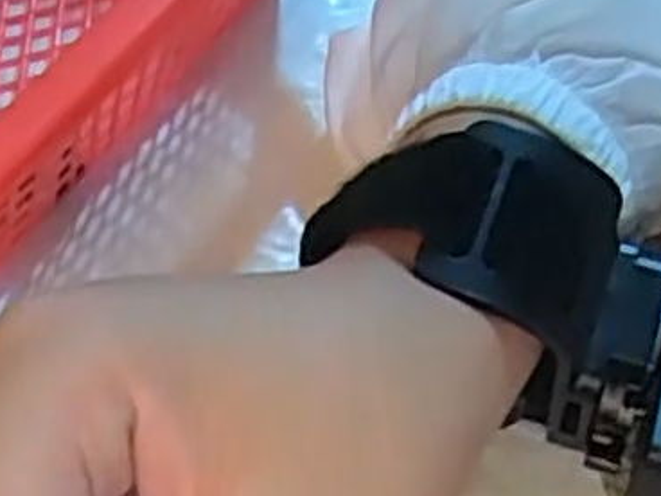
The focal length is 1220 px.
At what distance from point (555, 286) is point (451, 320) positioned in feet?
0.072

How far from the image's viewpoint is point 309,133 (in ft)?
1.067

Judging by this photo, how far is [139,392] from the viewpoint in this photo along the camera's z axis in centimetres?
16.9

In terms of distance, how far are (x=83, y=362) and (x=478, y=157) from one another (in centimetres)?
8.7

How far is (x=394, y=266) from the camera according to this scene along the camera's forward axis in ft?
0.708

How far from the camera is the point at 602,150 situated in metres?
0.250

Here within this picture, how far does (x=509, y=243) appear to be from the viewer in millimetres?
216

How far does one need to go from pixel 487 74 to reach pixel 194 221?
0.087m

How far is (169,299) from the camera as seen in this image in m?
0.187

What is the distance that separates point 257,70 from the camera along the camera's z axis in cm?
34.0

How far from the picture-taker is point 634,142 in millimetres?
255

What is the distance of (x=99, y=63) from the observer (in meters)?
0.231

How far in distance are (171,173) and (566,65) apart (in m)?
0.108

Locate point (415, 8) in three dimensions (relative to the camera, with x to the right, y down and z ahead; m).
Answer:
(0.019, -0.055, 0.278)

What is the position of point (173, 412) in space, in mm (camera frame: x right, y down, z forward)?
(-22, 23, 171)

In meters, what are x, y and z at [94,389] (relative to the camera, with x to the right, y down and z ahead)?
(-0.032, 0.019, 0.166)
